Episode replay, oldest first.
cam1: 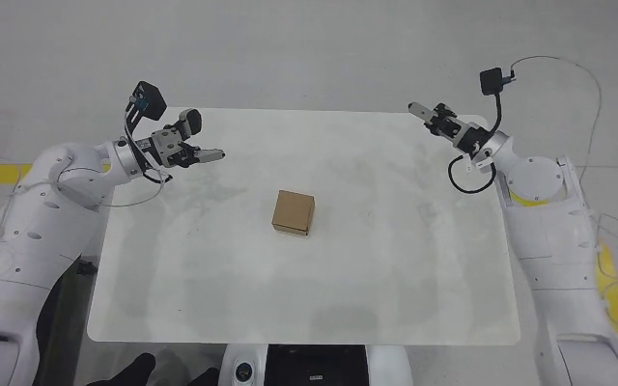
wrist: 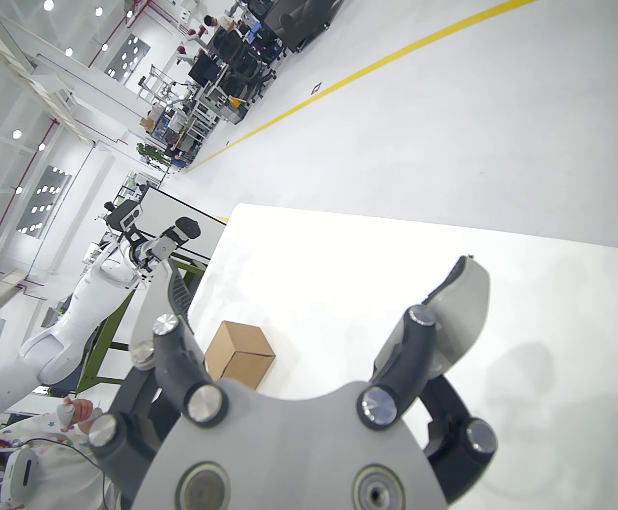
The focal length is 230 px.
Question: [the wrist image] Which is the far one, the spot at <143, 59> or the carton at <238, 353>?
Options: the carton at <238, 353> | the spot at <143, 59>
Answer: the spot at <143, 59>

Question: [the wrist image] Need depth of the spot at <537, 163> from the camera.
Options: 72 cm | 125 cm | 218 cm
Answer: 72 cm

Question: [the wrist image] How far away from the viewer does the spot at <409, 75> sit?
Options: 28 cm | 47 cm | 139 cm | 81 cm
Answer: 139 cm

